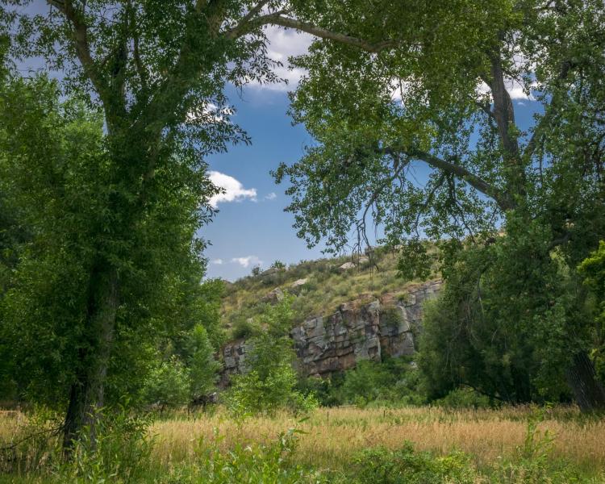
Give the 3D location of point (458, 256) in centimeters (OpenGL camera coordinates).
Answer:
(512, -49, -1742)

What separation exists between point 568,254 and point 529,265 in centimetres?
234

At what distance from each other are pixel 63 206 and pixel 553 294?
12.0 metres

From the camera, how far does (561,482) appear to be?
7844mm

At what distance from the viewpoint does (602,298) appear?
468 inches

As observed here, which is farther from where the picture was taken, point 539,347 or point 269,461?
point 539,347

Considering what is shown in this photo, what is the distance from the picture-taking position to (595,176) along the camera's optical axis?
1619 centimetres

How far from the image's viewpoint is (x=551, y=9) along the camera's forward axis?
18.8 m

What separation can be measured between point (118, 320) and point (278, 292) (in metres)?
53.4

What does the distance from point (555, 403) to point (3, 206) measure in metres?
23.4

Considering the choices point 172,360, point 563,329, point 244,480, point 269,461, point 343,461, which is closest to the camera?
point 244,480

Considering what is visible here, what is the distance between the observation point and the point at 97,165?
9906 mm

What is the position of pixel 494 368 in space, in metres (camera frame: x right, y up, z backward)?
(10.43, -6.84, -28.81)

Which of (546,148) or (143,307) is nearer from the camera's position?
(143,307)

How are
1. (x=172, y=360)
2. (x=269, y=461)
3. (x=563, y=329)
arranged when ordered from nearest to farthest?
1. (x=269, y=461)
2. (x=563, y=329)
3. (x=172, y=360)

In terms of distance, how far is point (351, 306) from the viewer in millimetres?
49031

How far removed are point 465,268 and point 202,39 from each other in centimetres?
1225

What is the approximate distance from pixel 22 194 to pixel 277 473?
26.1 feet

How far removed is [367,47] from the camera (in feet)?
38.1

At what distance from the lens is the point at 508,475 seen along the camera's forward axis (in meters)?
8.65

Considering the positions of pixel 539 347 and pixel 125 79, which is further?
pixel 539 347

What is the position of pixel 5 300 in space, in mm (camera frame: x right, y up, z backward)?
(-5689, -1119, -10172)

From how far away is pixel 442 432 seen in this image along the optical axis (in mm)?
12523
